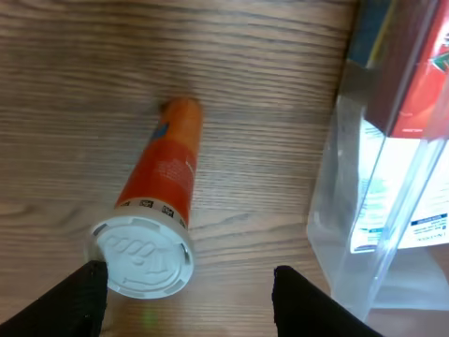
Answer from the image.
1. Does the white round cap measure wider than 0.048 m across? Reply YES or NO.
NO
